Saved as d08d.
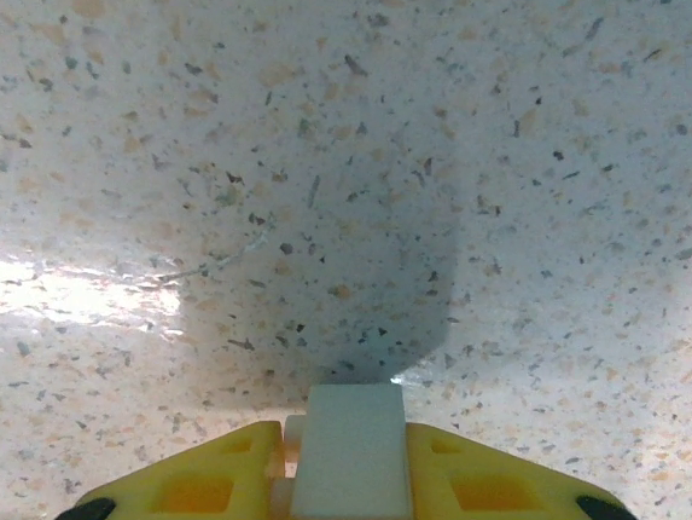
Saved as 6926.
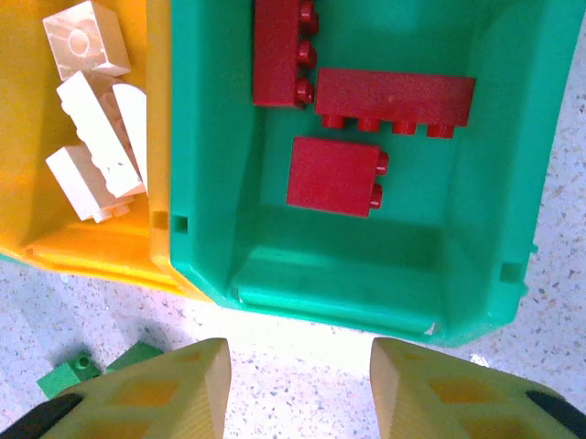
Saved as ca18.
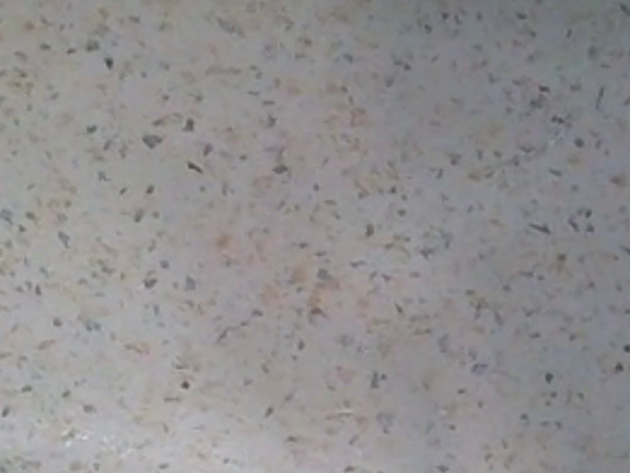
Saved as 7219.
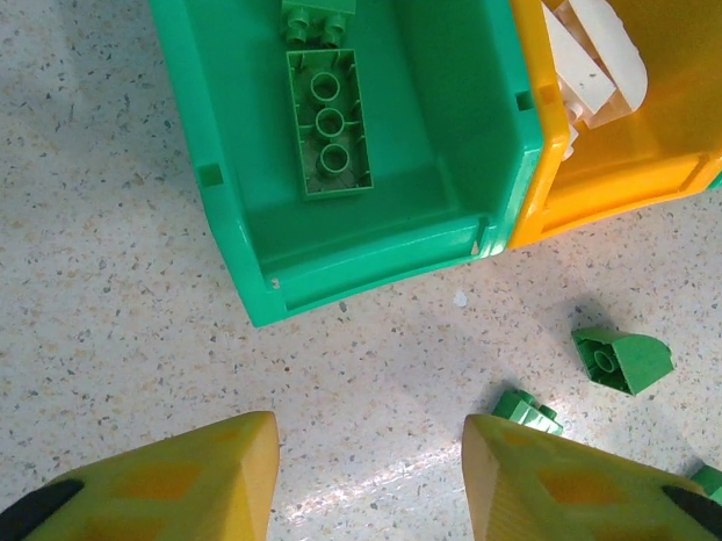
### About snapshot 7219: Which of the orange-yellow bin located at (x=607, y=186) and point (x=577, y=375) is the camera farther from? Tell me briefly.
Point (x=577, y=375), by depth.

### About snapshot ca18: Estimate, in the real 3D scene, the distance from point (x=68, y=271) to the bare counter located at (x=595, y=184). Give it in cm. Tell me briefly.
Around 13.1 cm.

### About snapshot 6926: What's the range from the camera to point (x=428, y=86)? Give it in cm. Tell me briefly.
Maybe 14.4 cm.

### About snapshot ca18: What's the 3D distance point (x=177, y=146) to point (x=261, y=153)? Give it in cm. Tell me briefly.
~2.1 cm

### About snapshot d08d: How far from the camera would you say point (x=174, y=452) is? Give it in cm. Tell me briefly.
10.4 cm or so.

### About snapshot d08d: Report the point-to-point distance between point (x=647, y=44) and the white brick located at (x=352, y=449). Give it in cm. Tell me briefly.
Roughly 8.5 cm in a straight line.

